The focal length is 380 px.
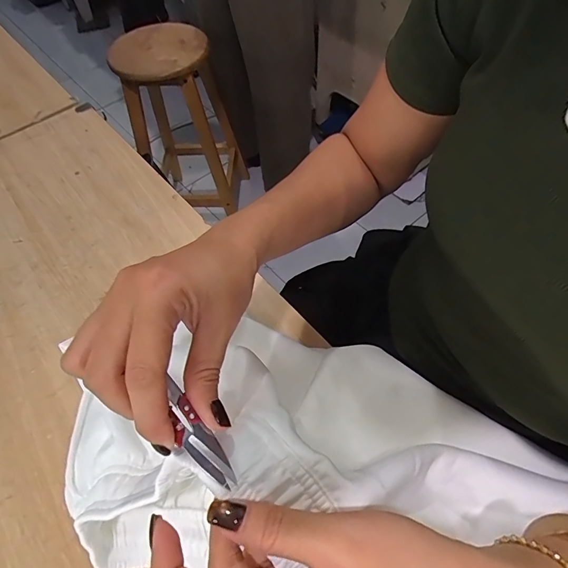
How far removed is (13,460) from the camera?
357 mm

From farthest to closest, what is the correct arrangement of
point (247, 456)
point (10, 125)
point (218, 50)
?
point (218, 50) > point (10, 125) > point (247, 456)

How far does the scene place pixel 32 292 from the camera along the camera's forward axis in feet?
1.49

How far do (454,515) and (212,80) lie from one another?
1294 millimetres

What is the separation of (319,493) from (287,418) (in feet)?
0.13

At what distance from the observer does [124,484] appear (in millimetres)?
263

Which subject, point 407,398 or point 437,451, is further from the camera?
point 407,398

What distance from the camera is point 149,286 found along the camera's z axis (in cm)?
18.1

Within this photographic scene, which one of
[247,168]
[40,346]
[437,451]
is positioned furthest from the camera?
[247,168]

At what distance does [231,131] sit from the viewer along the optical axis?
1.40 metres

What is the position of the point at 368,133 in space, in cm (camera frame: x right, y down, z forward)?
(7.7, -13.7, 34.4)

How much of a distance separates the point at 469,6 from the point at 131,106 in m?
1.09

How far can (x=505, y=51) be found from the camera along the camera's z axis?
0.20m

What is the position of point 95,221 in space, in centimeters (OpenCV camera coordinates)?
(-25.5, -8.5, 51.0)

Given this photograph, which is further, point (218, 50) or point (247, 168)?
point (247, 168)

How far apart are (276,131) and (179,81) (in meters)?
0.39

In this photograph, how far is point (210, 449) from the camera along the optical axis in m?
0.19

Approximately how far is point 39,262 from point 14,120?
12.80 inches

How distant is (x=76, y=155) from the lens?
1.884ft

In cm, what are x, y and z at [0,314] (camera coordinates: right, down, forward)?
(-33.1, 3.6, 43.8)

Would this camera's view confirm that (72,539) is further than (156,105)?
No

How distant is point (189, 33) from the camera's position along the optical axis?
1.07 metres

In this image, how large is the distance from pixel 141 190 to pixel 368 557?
517mm
